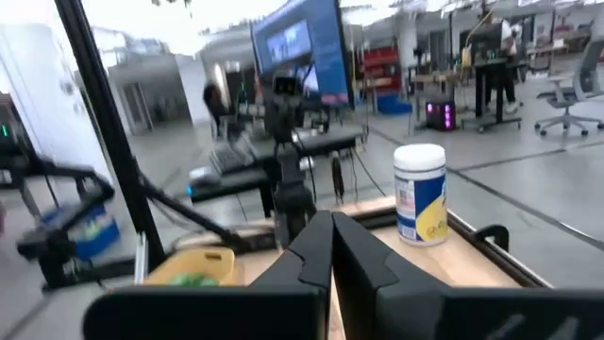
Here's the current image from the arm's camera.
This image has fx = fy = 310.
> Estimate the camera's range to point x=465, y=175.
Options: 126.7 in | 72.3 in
126.7 in
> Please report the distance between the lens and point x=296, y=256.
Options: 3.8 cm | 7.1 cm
7.1 cm
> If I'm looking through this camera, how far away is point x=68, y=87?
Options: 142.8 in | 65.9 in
142.8 in
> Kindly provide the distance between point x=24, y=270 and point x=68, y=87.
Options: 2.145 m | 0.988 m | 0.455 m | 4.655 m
2.145 m
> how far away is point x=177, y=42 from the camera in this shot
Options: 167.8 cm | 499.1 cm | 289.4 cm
499.1 cm
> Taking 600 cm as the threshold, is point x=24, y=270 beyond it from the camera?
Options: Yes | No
No
